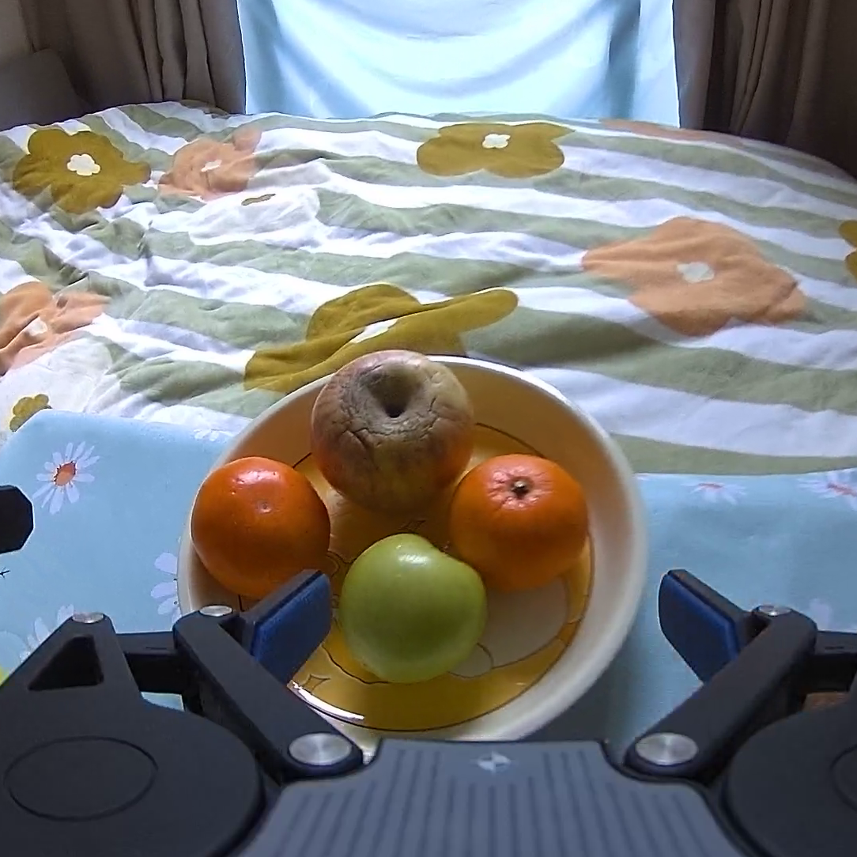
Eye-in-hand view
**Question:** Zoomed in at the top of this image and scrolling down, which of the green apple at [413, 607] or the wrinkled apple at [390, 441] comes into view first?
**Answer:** the wrinkled apple

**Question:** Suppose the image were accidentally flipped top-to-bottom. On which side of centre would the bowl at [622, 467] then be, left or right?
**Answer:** right

